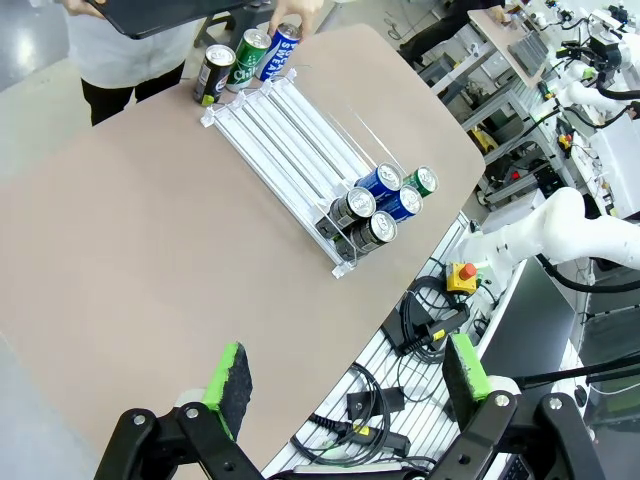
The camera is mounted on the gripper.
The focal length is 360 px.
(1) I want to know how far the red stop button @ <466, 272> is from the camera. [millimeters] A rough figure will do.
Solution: Around 912 millimeters.
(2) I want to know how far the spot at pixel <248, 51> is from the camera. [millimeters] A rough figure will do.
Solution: Around 561 millimeters.
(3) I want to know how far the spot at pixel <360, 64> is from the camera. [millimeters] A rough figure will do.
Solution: Around 883 millimeters.
